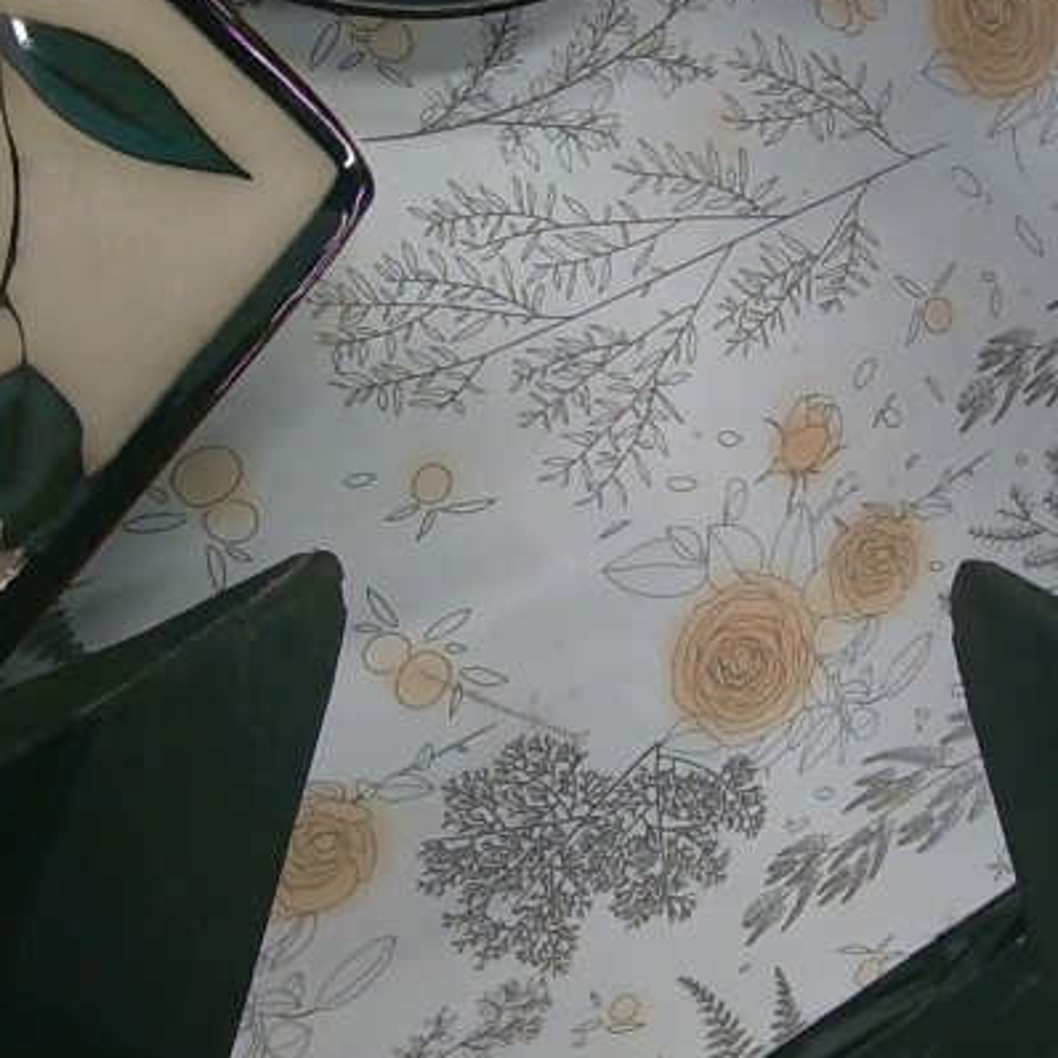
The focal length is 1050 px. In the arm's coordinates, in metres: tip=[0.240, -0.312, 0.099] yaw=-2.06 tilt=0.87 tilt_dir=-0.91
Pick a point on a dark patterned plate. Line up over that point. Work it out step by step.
Dark patterned plate: pixel (86, 190)
Where the gripper would land: (483, 507)
Gap right in the image ~ -0.071 m
Gap up in the image ~ 0.057 m
Image right, in the arm's axes = (cos(yaw), sin(yaw)) = (cos(-2.06), sin(-2.06)) = (-0.470, -0.883)
Image up, in the arm's axes = (-sin(yaw), cos(yaw)) = (0.883, -0.470)
Move = gap right * image right + gap up * image up = -0.071 * (-0.470, -0.883) + 0.057 * (0.883, -0.470) = (0.084, 0.036) m
Goal = tip + move = (0.240, -0.312) + (0.084, 0.036) = (0.324, -0.276) m
Distance to move = sqrt(0.084**2 + 0.036**2) = 0.091 m
Lined up already (within 0.02 m)? 0.091 >= 0.02, so no
